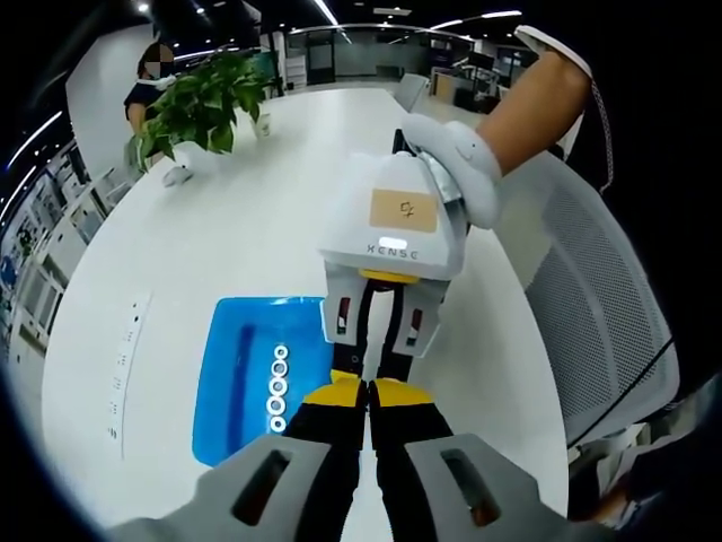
Along the viewing axis, the surface at (257,254) lies beyond the surface at (267,338) by 8.1 cm.
The distance from the surface at (281,117) to the surface at (266,360) is 99.5 cm.
The camera's distance to the surface at (549,250) is greater than its distance to the surface at (456,376) by 7.6 cm.
Out of the surface at (289,393) and the surface at (281,117), closest to the camera is the surface at (289,393).
